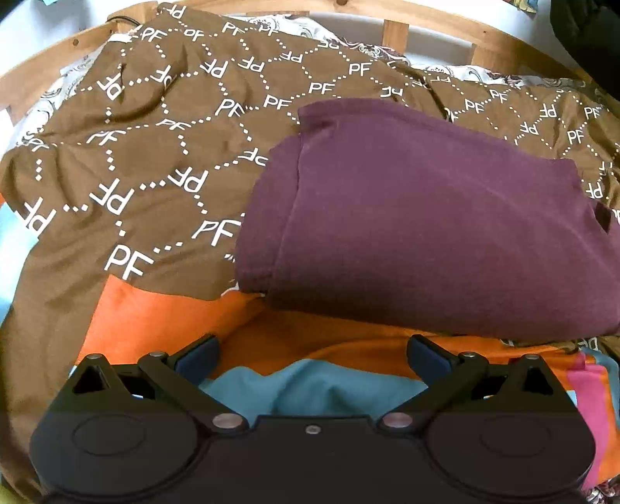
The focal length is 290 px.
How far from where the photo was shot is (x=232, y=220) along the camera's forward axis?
224 mm

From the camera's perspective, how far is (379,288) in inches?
6.33

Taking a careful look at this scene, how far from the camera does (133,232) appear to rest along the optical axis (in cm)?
18.6

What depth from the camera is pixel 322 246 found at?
0.165 metres

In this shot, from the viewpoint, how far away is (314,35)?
0.383 meters

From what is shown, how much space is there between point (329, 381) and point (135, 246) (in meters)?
0.160

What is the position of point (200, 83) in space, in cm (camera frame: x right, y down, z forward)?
(-13.2, -21.3, 26.9)

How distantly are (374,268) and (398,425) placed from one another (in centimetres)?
11.2

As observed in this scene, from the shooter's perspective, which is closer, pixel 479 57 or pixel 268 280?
pixel 268 280

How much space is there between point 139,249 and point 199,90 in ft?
0.686

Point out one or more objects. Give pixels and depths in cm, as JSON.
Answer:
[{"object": "orange sheet", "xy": [162, 314], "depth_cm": 16.3}, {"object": "brown PF-print cover", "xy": [154, 154], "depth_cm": 21.9}]

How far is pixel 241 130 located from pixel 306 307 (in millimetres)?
211

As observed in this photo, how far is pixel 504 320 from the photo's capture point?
0.511ft

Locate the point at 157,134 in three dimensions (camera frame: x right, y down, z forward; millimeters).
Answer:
(-149, -125, 225)

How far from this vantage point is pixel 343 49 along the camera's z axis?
357 millimetres

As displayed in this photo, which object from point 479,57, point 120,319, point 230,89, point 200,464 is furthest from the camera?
point 479,57

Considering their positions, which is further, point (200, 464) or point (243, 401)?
point (243, 401)

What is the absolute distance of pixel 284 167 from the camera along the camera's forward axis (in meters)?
0.240
